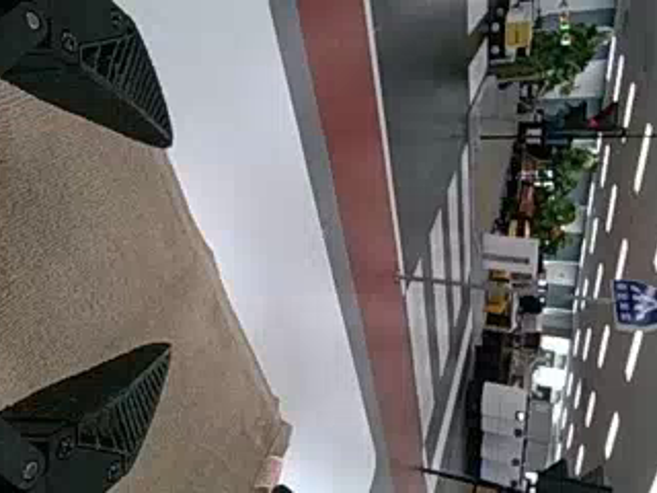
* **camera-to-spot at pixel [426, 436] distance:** 5.08 m
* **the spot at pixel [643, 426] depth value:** 5.97 m
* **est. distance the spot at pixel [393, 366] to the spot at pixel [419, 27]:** 2.88 m
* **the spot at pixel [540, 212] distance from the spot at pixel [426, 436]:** 7.14 m
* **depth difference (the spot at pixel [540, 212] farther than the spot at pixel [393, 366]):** 6.57 m
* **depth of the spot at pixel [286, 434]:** 0.48 m
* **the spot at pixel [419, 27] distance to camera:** 3.74 m
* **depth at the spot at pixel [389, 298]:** 3.46 m
